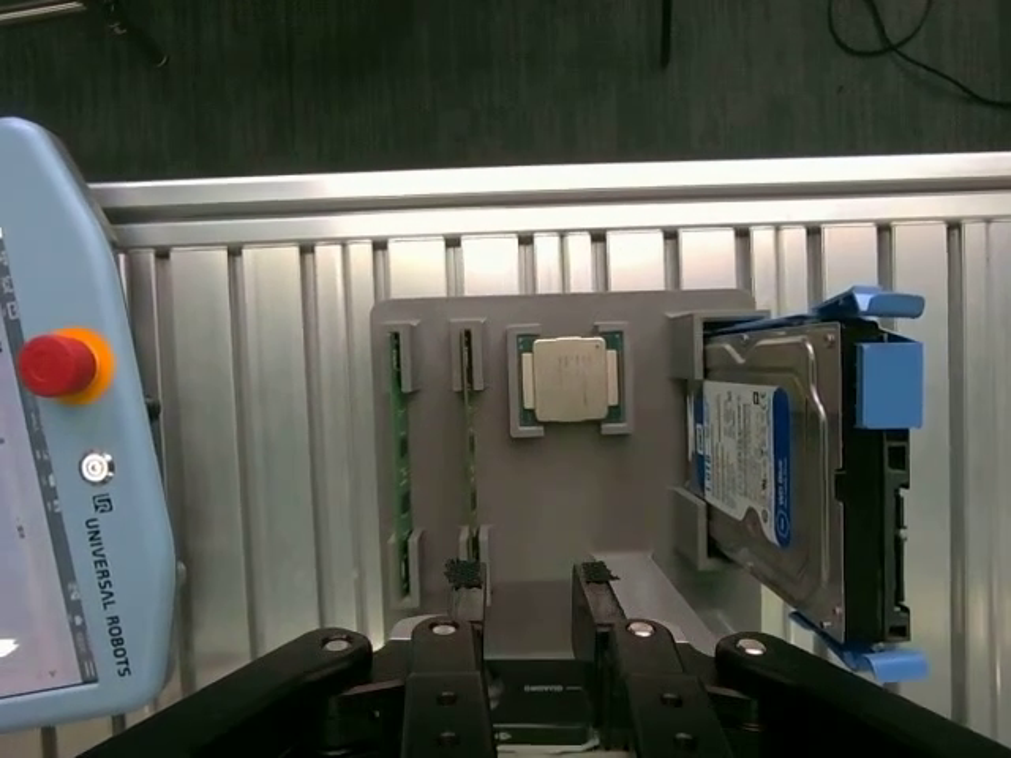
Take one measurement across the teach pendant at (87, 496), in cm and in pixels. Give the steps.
True span ≈ 26.4 cm
Endpoints: (87, 187), (87, 717)
Apparent span = 717 - 187 = 530 px
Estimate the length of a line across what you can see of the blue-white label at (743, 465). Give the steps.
True span ≈ 5.7 cm
Endpoints: (743, 384), (743, 520)
Apparent span = 520 - 384 = 136 px
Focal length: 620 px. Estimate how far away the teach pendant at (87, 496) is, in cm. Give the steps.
Depth = focal length × true span / apparent span = 620 × 26.4 / 530 = 30.9 cm
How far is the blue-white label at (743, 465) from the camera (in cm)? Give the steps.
Depth = focal length × true span / apparent span = 620 × 5.7 / 136 = 26.0 cm
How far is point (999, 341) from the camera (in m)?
0.347
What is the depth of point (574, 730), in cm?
26.6
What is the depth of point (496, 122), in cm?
118.8
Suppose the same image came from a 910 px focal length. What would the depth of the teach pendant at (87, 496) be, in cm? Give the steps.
Depth = focal length × true span / apparent span = 910 × 26.4 / 530 = 45.3 cm
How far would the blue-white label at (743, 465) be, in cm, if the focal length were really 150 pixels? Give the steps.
Depth = focal length × true span / apparent span = 150 × 5.7 / 136 = 6.3 cm
